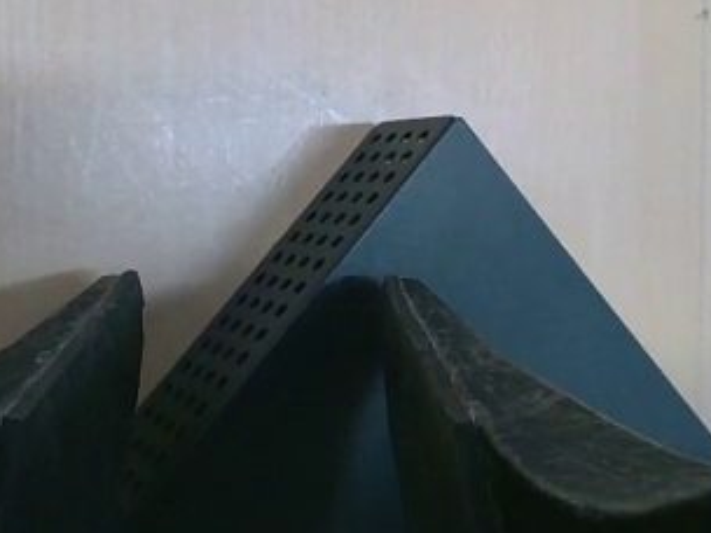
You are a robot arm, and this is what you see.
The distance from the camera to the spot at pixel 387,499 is 153 mm.
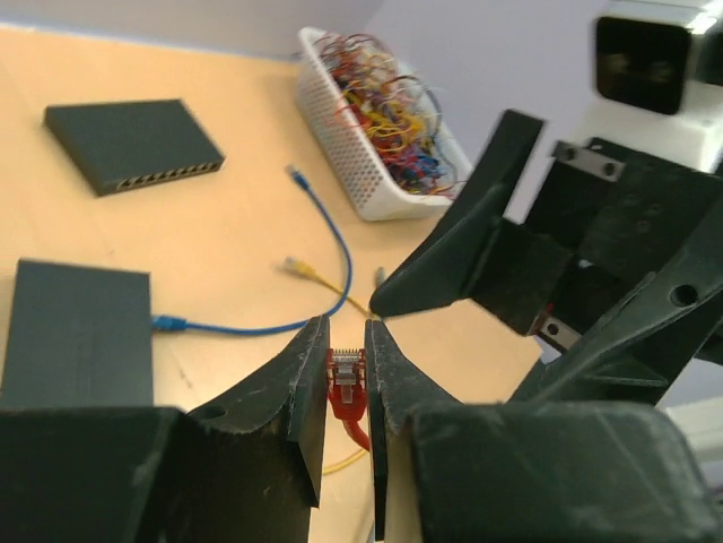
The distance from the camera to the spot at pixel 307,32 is 680 mm.
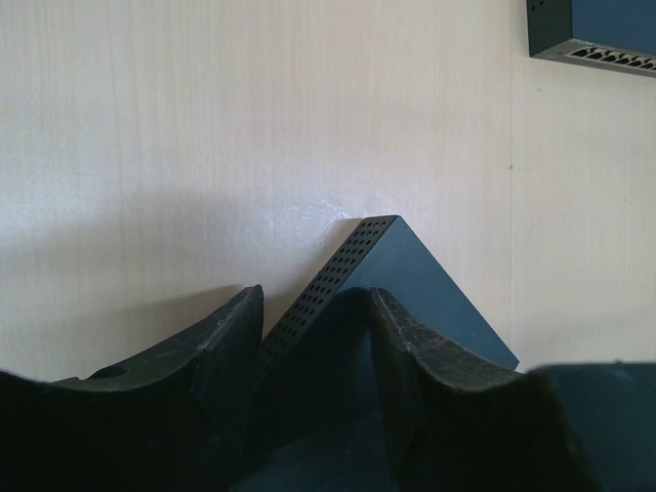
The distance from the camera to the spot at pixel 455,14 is 196 mm.
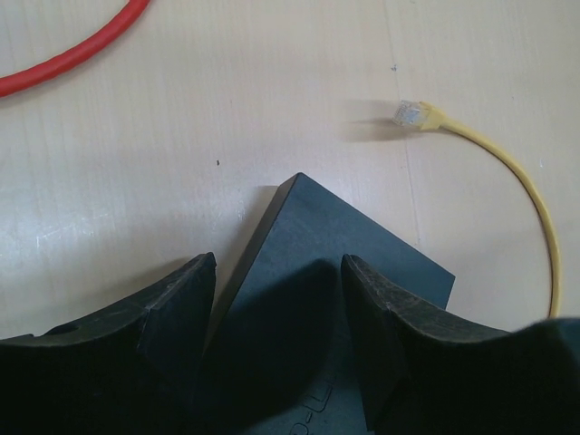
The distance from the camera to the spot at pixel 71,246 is 134 mm.
